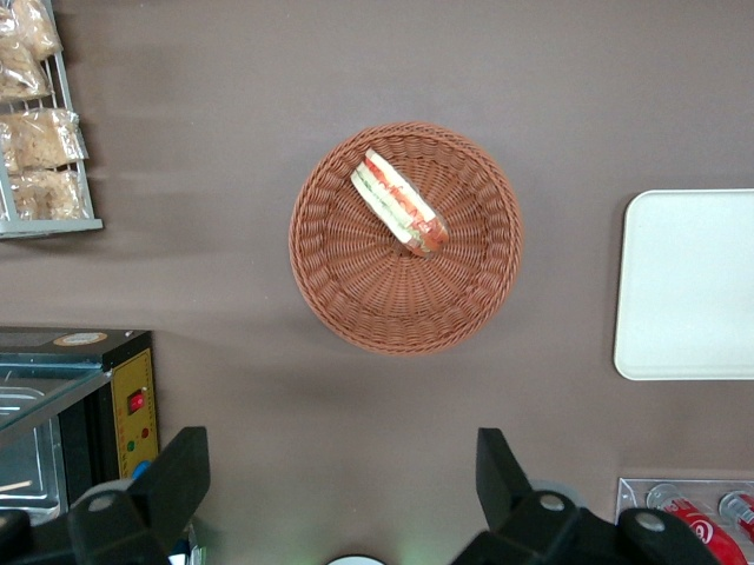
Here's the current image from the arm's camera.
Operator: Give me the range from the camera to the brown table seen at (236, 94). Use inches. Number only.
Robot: 23.7
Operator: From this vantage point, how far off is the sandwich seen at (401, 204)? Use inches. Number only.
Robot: 20.3
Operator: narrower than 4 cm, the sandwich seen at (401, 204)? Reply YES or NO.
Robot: NO
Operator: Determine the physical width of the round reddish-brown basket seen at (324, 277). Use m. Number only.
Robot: 0.292
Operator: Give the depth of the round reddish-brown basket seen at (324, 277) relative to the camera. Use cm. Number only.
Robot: 61.6
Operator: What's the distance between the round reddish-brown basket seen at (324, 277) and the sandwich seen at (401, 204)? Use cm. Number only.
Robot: 16.3
